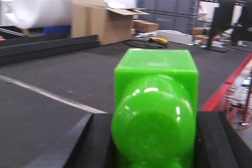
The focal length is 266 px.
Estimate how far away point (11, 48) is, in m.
1.207
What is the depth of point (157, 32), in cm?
257.1
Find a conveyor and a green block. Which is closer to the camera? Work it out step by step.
Conveyor: at (43, 76), depth ≈ 109.7 cm
Green block: at (155, 93), depth ≈ 9.3 cm
Compare the depths: 9.3 < 109.7
Answer: green block
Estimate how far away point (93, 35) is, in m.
1.694
